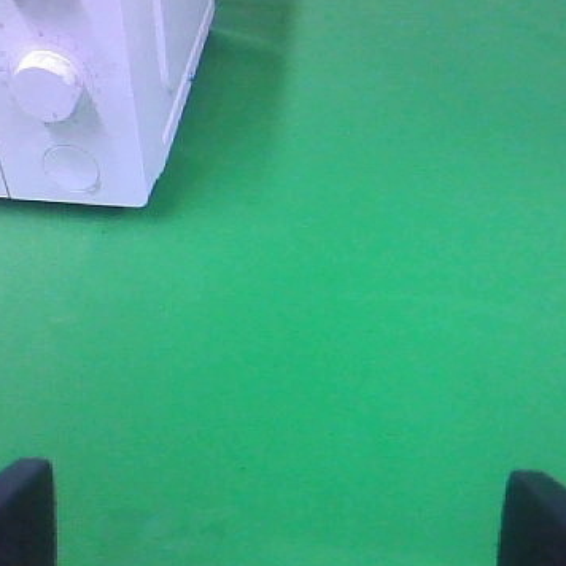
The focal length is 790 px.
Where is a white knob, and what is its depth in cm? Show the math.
Pixel: (48, 86)
Edge pixels: (32, 115), (62, 56)
Span in pixels = sqrt((62 - 32)^2 + (115 - 56)^2) = 66 px
Physical span ≈ 3.9 cm
Distance = focal length * physical span / span in pixels = 790 * 3.9 / 66 = 46.7 cm
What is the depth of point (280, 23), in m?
0.724
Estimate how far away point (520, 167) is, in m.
0.590
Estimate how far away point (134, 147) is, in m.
0.489
